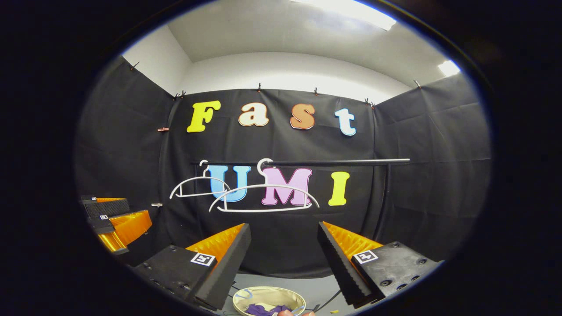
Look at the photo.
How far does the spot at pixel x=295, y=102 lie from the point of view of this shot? 1033mm
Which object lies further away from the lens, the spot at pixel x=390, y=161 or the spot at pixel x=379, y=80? the spot at pixel x=379, y=80
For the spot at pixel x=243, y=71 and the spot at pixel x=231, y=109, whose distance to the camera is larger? the spot at pixel x=243, y=71
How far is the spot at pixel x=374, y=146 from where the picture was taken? 1078mm
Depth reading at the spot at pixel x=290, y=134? 1001mm
